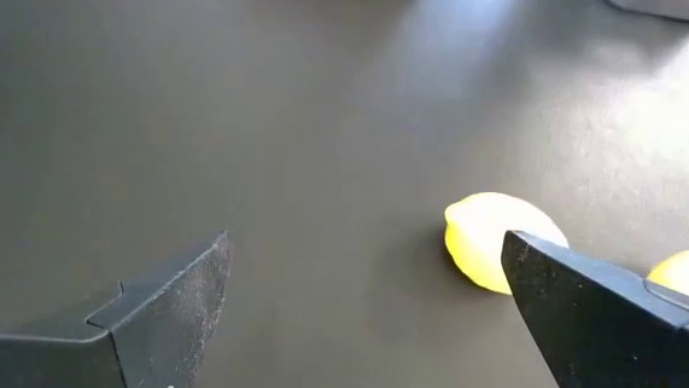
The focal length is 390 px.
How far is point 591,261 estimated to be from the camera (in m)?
0.09

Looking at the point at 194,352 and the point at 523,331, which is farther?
the point at 523,331

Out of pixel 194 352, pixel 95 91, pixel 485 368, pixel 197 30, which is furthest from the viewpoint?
pixel 197 30

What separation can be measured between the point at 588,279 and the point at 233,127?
0.732ft

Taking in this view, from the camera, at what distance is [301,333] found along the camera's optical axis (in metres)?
0.21

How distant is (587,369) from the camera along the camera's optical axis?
0.08 m

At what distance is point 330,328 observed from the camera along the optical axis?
211 mm

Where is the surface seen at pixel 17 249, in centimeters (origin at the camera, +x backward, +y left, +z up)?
(-20.1, 17.1, -2.9)

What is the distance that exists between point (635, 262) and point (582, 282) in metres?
0.23

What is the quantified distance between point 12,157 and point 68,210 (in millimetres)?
50

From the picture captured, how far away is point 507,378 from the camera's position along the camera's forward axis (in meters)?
0.21

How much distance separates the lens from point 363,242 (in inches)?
9.27

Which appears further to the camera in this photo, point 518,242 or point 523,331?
point 523,331

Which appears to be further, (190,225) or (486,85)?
(486,85)

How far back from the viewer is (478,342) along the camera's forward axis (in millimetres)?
221

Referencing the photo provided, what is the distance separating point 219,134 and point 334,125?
3.04 inches

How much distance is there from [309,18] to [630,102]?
27.9 cm

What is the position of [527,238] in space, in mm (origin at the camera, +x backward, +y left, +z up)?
(-98, -46, -11)

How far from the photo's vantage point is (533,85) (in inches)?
12.54

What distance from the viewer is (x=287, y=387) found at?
0.20 m

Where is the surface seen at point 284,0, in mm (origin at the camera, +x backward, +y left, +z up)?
(-317, 50, 159)

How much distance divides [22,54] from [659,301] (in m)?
0.34

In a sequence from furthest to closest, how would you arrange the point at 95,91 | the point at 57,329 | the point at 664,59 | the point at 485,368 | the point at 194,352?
the point at 664,59 → the point at 95,91 → the point at 485,368 → the point at 194,352 → the point at 57,329
